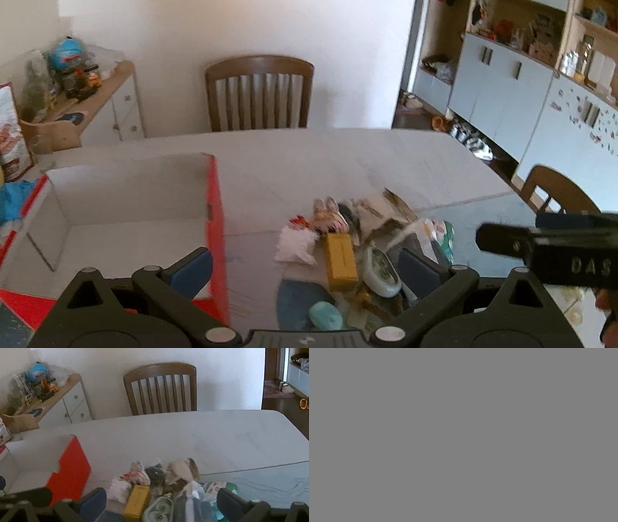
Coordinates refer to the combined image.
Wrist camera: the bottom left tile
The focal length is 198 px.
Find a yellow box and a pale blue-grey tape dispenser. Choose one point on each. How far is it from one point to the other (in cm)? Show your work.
Yellow box: pixel (137, 501), depth ≈ 34.9 cm
Pale blue-grey tape dispenser: pixel (158, 514), depth ≈ 32.7 cm
Offset across the image ≈ 4.2 cm
Depth offset = 34.9 − 32.7 = 2.2 cm
Straight-line distance = √(offset across the image² + depth offset²) = √(4.2² + 2.2²) = 4.7 cm
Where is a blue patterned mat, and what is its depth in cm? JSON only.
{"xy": [300, 489], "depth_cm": 34.1}
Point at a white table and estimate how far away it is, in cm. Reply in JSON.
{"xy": [220, 438], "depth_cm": 51.9}
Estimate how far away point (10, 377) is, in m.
0.833
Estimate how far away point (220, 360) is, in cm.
118.1
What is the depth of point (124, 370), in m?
1.218
